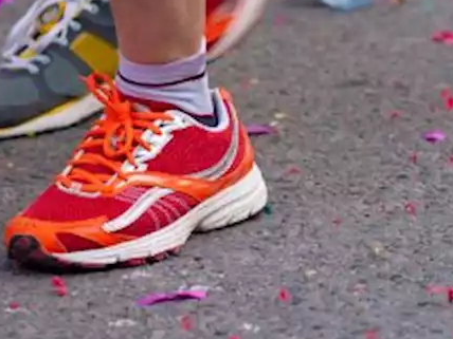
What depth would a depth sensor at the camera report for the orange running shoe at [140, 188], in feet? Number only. 7.4
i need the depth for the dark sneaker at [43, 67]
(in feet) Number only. 8.7
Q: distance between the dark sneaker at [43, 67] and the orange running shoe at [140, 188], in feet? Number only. 1.5
